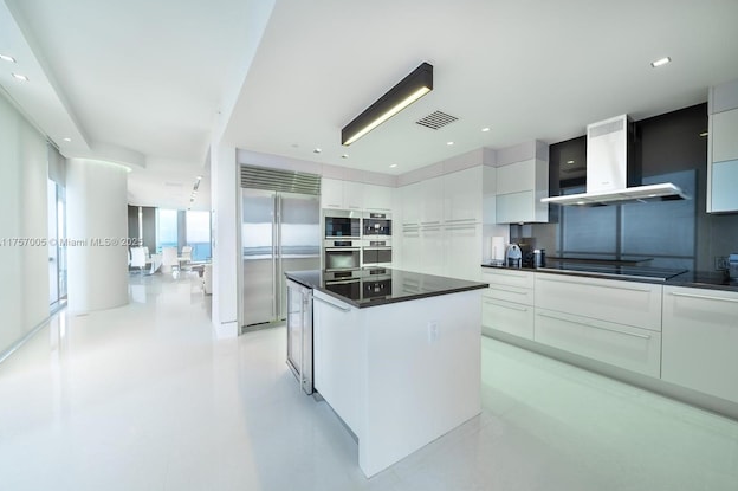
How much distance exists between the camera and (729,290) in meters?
1.90

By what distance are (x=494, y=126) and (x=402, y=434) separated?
302 centimetres

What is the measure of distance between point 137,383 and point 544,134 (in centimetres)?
489

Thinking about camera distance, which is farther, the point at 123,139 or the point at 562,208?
the point at 123,139

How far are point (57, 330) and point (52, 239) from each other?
1.54 m

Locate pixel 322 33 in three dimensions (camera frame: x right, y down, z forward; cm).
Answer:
(-28, -126, 161)

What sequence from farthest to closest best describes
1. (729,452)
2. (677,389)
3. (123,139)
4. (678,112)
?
(123,139)
(678,112)
(677,389)
(729,452)

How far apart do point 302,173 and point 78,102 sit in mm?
2610

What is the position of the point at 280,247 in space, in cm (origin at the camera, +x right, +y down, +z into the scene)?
(-132, 3, 409)

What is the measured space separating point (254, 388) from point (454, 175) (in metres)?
3.61

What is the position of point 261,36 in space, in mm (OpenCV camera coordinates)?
(-640, -1255, 1623)

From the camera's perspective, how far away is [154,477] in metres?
1.47

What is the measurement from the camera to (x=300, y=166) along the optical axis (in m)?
4.19

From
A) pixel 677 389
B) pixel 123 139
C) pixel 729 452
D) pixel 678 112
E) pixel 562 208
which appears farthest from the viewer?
pixel 123 139

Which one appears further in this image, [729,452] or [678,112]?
[678,112]

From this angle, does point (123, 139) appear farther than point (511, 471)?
Yes

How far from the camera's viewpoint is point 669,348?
7.10 ft

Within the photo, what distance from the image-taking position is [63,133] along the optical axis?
147 inches

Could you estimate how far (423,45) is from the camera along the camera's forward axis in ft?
5.64

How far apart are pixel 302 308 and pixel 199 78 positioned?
8.06 feet

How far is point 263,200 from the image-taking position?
3.92 m

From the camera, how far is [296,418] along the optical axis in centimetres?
197

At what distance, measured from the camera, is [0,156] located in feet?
9.45
